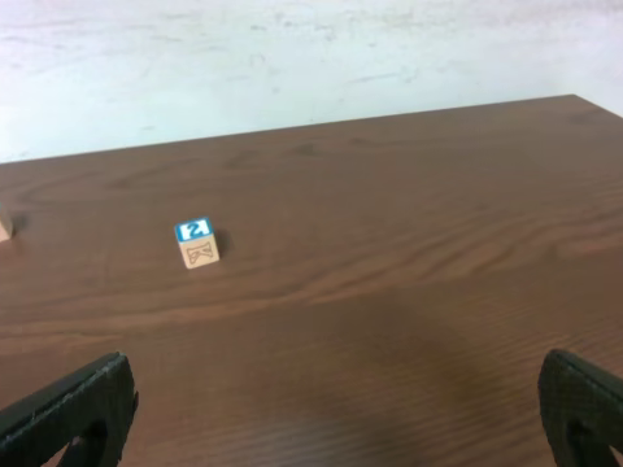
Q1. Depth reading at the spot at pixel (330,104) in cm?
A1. 62.2 cm

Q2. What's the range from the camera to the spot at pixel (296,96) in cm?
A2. 60.9 cm

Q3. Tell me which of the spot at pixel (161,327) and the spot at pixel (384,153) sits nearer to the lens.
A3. the spot at pixel (161,327)

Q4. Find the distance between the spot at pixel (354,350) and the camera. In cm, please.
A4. 29.4 cm

